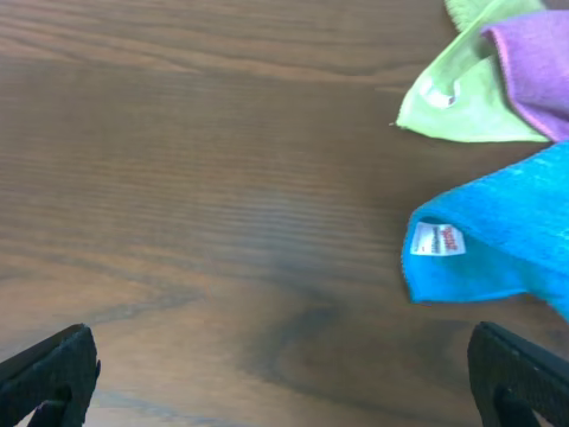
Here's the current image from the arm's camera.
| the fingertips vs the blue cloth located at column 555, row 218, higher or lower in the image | Lower. |
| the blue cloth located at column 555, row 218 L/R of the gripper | Right. |
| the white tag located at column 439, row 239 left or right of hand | Right. |
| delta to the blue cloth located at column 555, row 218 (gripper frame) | Right 6.6 inches, down 1.1 inches and forward 5.3 inches. |
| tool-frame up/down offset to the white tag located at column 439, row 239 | Down 1.6 inches. |
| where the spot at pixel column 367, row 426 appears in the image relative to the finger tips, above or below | Below. |
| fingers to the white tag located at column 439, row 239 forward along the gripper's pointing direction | 5.3 inches. |
